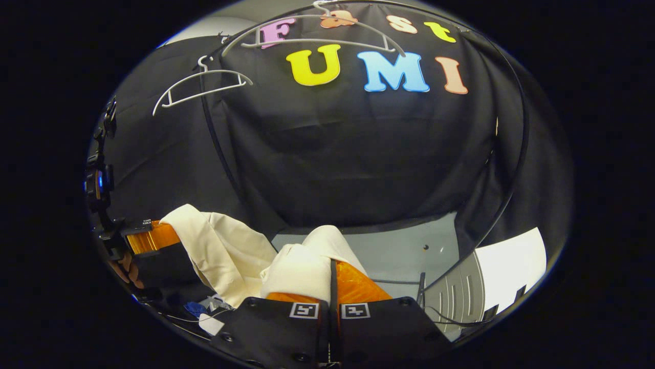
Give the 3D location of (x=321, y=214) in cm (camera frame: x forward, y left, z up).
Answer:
(122.5, 5.8, -22.3)

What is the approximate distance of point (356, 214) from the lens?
1.19 m

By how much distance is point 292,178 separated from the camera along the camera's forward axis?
1.07 m

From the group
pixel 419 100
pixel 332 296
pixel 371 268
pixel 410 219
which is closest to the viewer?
pixel 332 296

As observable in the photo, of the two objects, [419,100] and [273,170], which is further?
[273,170]

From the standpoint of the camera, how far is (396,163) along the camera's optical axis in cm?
92.5

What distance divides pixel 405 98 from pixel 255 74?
2.952 feet

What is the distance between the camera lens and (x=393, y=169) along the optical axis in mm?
953

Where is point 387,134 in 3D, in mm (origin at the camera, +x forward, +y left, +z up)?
(830, -325, 341)

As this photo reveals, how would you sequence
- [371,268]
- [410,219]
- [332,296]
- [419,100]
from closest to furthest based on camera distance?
[332,296] < [419,100] < [371,268] < [410,219]

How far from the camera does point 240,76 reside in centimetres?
69.8

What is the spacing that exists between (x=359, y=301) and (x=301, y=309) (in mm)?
35

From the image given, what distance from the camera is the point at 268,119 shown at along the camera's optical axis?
85.7cm

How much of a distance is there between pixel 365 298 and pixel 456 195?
1.35 metres

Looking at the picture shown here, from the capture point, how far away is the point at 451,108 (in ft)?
2.12

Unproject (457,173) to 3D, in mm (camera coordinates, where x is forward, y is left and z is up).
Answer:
(901, -922, 122)

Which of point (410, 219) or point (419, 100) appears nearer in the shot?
point (419, 100)

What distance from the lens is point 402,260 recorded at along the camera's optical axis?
923 millimetres

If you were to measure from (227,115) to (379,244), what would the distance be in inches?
58.50

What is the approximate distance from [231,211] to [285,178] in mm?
523

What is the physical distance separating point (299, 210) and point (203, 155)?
0.88m

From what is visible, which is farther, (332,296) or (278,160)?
(278,160)

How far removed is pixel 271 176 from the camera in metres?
1.07
